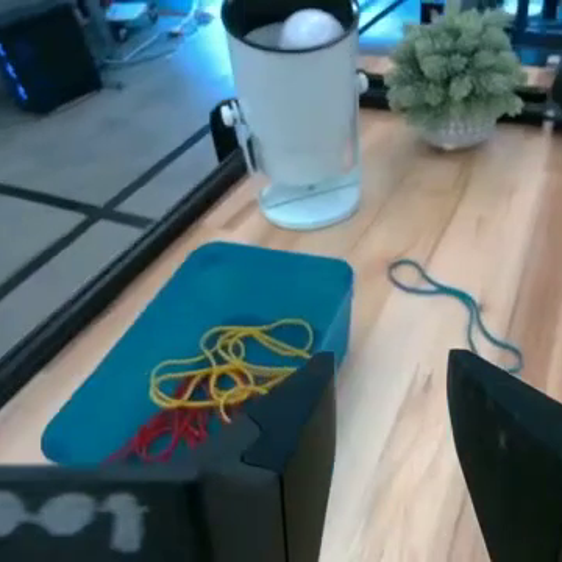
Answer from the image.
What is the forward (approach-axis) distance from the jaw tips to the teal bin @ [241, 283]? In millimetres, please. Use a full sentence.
Depth-wise, along the approach, the teal bin @ [241, 283] lies in front of the fingers by 275 mm.

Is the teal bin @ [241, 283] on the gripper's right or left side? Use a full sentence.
For alignment with the teal bin @ [241, 283], the direction of travel is left.

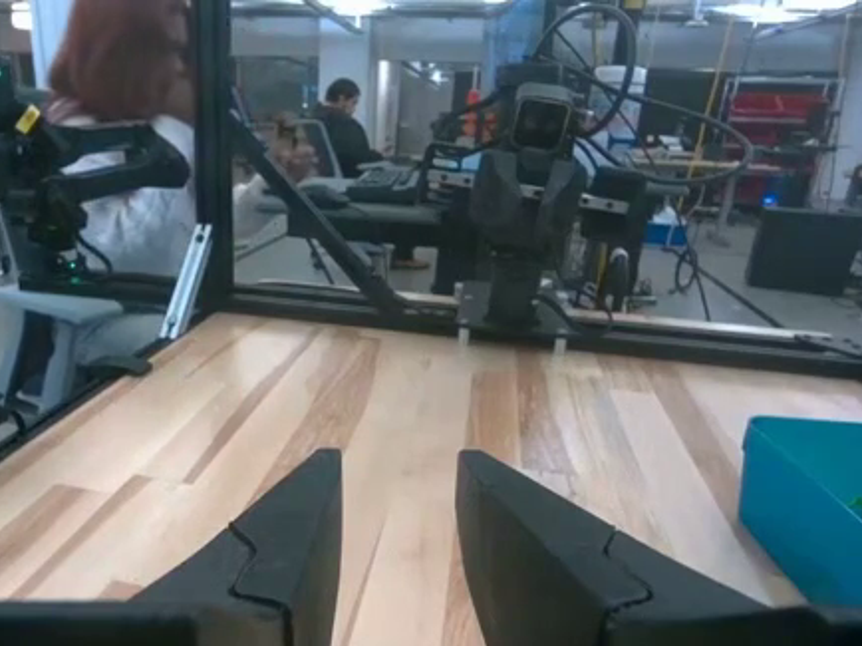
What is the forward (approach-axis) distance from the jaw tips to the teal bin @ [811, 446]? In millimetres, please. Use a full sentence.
Depth-wise, along the approach, the teal bin @ [811, 446] lies in front of the fingers by 278 mm.

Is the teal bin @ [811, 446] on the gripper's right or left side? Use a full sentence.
For alignment with the teal bin @ [811, 446], the direction of travel is right.

